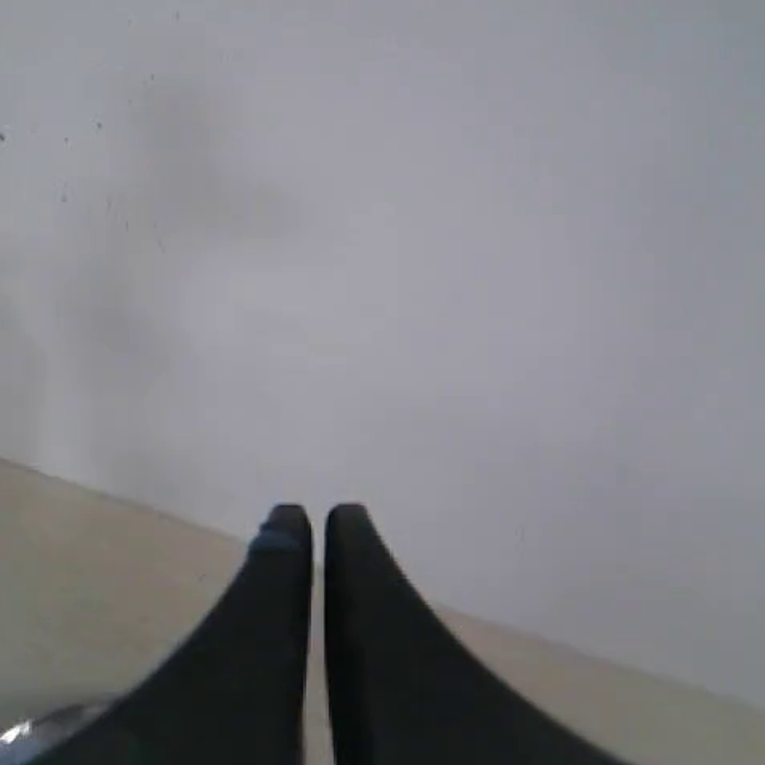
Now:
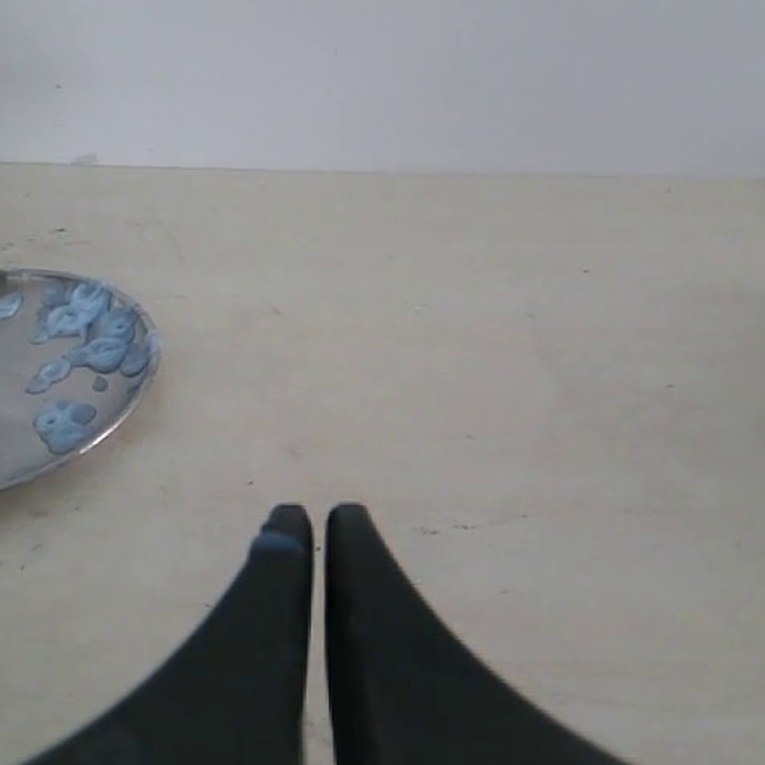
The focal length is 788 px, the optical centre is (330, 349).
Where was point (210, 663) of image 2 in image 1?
on the gripper
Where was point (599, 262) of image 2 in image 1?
out of view
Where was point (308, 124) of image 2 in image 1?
[476, 586]
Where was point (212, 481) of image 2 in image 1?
out of view
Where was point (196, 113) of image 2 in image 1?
hidden
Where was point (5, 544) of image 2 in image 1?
out of view
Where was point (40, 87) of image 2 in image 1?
[243, 487]
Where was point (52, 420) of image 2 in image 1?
out of view
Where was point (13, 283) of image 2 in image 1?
hidden
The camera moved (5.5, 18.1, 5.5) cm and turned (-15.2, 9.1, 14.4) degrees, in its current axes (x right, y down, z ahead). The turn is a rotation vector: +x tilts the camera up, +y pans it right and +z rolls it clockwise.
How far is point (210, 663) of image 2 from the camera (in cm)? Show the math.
Same point in image 1: it moves with the camera, so can't triangulate
Estimated depth ≈ 7.5 cm
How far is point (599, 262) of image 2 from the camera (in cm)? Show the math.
Same point in image 1: out of view, so can't triangulate
Estimated depth ≈ 55.5 cm
